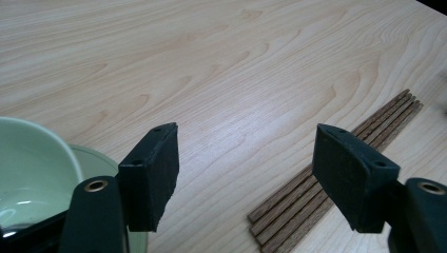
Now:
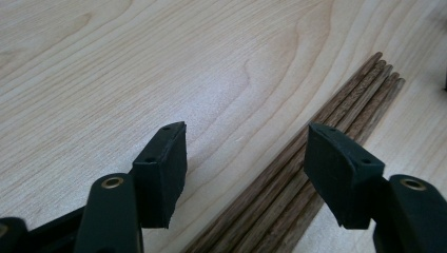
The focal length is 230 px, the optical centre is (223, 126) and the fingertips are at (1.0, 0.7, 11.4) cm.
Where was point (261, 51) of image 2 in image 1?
[340, 80]
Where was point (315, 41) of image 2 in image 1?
[370, 79]
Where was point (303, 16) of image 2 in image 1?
[361, 65]
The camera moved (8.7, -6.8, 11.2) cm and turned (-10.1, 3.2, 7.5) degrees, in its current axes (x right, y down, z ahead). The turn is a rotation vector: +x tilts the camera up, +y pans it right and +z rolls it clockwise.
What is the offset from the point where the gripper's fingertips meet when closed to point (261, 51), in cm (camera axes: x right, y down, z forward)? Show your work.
Match in image 1: (340, 80)
Lens distortion: small
Corrected for the turn = (340, 80) rotated by (10.1, -3.2, -7.5) degrees = (321, 23)
Parallax in x = 321 − 261 = 60 px
Pixels from centre = 321 − 223 = 98 px
Depth = (focal length × move right − pixels from centre × move ahead) / parallax = (230 × 8.7 − 98 × 11.2) / 60 = (2001 − 1097.6) / 60 = 903.4 / 60 = 15.1 cm
Right of the camera = (x − centre x) × depth / focal length = (261 − 223) × 15.1 / 230 = 2.5 cm
Down from the camera = (y − centre y) × depth / focal length = (51 − 126) × 15.1 / 230 = -4.9 cm
Offset = (right, down, depth) − fingertips = (2.5, -4.9, 15.1) − (1.0, 0.7, 11.4) = (1.5, -5.6, 3.7) cm
Would closing now pinch that exact spot? no
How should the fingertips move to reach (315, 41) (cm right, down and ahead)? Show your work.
Match in image 1: (370, 79)
Lens distortion: small
Corrected for the turn = (370, 79) rotated by (10.1, -3.2, -7.5) degrees = (351, 18)
Parallax in x = 351 − 315 = 36 px
Pixels from centre = 351 − 223 = 128 px
Depth = (focal length × move right − pixels from centre × move ahead) / parallax = (230 × 8.7 − 128 × 11.2) / 36 = (2001 − 1433.6) / 36 = 567.4 / 36 = 15.8 cm
Right of the camera = (x − centre x) × depth / focal length = (315 − 223) × 15.8 / 230 = 6.3 cm
Down from the camera = (y − centre y) × depth / focal length = (41 − 126) × 15.8 / 230 = -5.8 cm
Offset = (right, down, depth) − fingertips = (6.3, -5.8, 15.8) − (1.0, 0.7, 11.4) = (5.3, -6.5, 4.4) cm
Would closing now pinch that exact spot? no
